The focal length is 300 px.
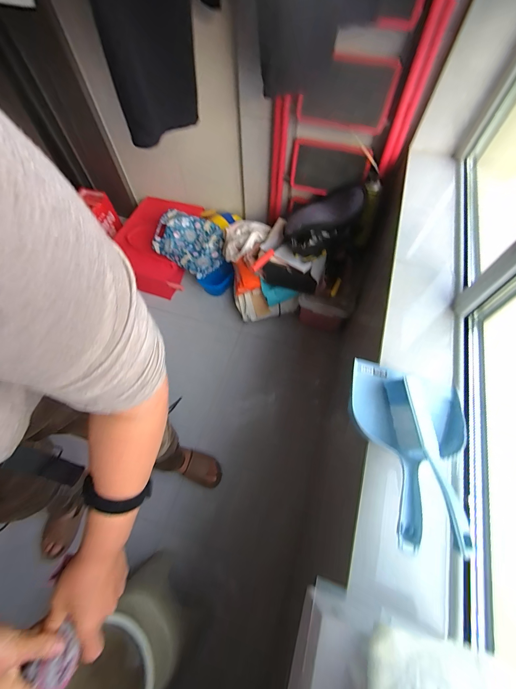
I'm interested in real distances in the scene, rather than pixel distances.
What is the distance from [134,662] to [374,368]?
0.79m

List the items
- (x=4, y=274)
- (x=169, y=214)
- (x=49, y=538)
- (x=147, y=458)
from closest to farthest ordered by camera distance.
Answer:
(x=4, y=274), (x=147, y=458), (x=49, y=538), (x=169, y=214)

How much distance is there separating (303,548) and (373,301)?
3.698ft

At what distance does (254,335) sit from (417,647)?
1.13 m

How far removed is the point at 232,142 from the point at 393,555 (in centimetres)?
138.8

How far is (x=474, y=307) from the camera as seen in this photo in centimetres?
63.7

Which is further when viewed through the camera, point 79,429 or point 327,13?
point 327,13

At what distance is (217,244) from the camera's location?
4.514 feet

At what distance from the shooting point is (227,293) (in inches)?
56.98

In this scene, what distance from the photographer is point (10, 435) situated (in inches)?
9.24

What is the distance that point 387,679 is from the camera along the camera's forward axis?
0.31 meters

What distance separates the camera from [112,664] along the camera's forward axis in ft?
2.03

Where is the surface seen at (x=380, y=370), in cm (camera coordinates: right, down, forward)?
(25.2, 5.4, 61.0)

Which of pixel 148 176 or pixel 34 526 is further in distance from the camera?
pixel 148 176

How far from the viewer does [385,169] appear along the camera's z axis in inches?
40.05

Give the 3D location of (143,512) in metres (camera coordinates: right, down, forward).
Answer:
(-0.417, 0.612, 1.085)

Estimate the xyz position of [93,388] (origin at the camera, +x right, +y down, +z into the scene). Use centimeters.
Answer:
(-12.1, 3.2, 21.9)

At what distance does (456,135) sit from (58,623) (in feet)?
5.03

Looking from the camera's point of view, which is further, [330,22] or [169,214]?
[169,214]

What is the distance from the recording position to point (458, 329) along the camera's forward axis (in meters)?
0.65

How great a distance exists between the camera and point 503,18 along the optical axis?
776mm

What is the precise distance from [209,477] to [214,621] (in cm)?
48.4

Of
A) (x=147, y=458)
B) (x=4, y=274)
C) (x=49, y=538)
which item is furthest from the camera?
(x=49, y=538)
